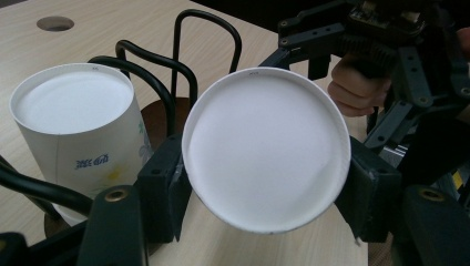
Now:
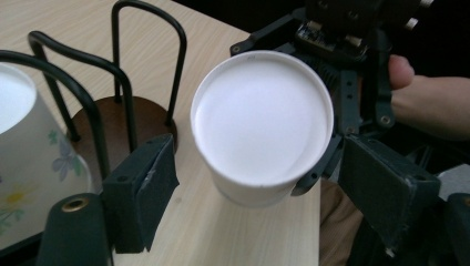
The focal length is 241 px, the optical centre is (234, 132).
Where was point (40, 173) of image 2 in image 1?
[131, 157]
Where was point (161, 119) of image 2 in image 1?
hidden
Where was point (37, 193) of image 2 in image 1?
[127, 174]
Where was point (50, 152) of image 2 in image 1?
[138, 140]
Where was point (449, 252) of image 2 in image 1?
on the gripper
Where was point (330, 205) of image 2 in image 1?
hidden
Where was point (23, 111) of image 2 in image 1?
[125, 104]
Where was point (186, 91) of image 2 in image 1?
hidden
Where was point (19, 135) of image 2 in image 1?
[122, 124]
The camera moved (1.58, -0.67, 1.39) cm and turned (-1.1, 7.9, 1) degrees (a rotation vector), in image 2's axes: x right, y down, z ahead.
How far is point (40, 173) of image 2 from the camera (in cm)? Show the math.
Match in image 1: (131, 157)
Lens distortion: small
With the camera's turn undone = (131, 157) rotated by (1.1, -7.9, -1) degrees = (90, 156)
Shift in x = 90 - 40 = 50 px
Pixels from centre = 90 - 234 = -144 px
Depth = (focal length · move right - pixels from centre · move ahead) / shift = (241 · 1.58 - (-144) · 1.39) / 50 = (380.78 - (-200.16)) / 50 = 580.94 / 50 = 11.6 cm
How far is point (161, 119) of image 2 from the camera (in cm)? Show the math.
Match in image 1: hidden, so can't triangulate
Estimated depth ≈ 27.5 cm
